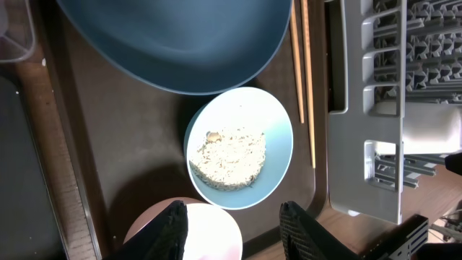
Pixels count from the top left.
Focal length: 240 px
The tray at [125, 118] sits 16.0 cm from the gripper's fingertips.
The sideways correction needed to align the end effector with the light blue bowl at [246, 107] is 1.5 cm to the right.
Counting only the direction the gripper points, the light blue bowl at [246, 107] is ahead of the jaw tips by 16.9 cm.
